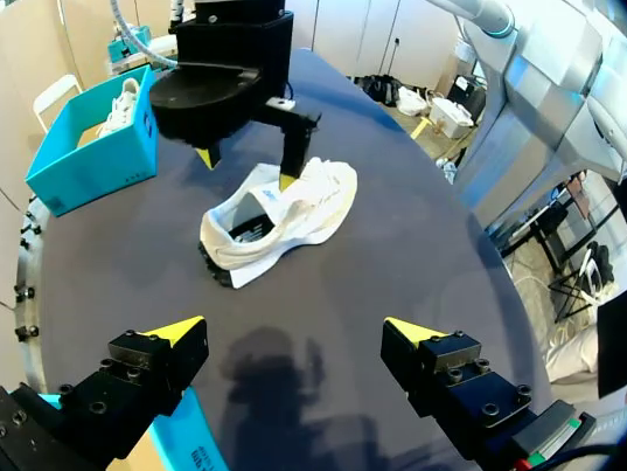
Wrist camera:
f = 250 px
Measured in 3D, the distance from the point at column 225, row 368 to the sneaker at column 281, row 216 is 22 centimeters.
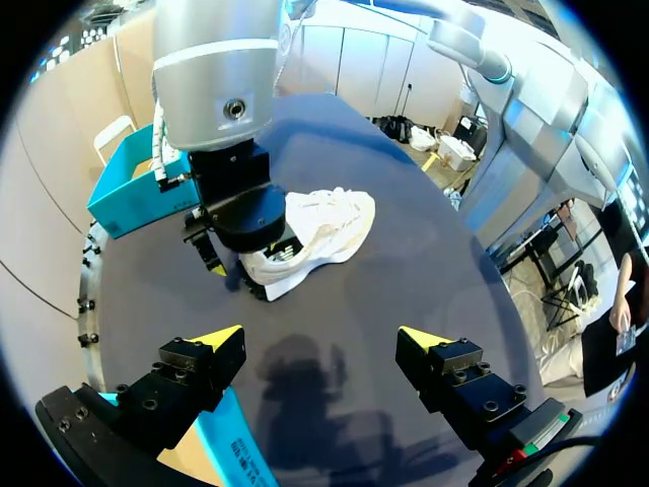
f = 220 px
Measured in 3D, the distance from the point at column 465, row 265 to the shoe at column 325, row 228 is 36 centimeters.
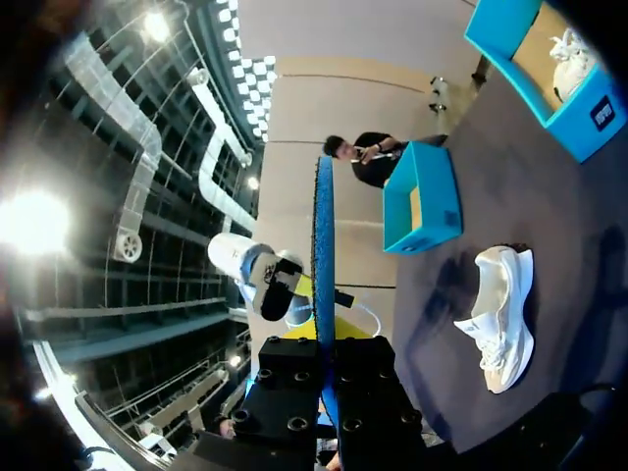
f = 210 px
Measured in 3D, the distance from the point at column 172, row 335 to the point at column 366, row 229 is 516 centimeters.
